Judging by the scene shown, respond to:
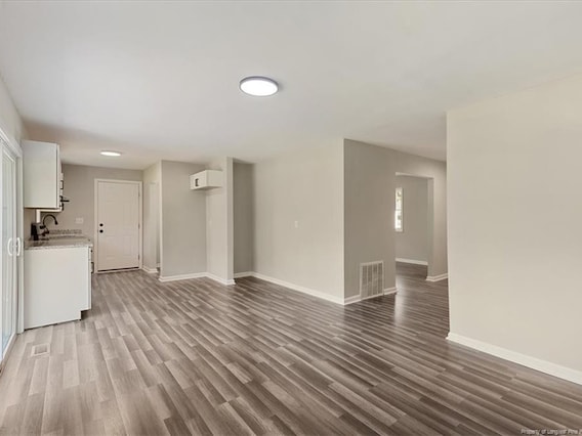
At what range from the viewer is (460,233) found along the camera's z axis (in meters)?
3.06

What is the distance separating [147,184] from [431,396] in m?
7.30

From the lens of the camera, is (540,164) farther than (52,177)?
No

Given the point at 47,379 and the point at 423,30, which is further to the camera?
the point at 47,379

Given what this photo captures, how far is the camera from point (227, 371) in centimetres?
258

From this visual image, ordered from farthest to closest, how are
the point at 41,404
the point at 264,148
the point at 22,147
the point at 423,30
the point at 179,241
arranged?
the point at 179,241, the point at 264,148, the point at 22,147, the point at 41,404, the point at 423,30

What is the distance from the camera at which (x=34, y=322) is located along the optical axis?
3757 millimetres

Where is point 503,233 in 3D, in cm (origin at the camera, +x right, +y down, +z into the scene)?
(199, 15, 274)

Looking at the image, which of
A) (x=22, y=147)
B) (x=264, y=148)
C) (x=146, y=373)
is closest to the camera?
(x=146, y=373)

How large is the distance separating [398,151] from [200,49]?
4.09 m

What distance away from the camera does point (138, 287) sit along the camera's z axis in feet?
18.8

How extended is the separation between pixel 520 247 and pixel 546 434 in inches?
57.4

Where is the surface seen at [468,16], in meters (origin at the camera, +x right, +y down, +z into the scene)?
(1.02, -1.15, 1.69)

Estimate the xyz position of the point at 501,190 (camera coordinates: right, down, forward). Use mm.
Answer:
(1979, -255, 2749)

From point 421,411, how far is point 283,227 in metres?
4.05

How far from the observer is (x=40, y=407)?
2147 mm

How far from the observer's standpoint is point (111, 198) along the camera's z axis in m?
7.31

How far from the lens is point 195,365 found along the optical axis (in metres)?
2.68

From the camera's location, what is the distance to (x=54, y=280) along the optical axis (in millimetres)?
3910

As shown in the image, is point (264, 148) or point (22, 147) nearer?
point (22, 147)

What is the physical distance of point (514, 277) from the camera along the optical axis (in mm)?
2666

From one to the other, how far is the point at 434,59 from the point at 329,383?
8.43 ft

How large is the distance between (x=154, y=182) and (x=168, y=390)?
5.56 m
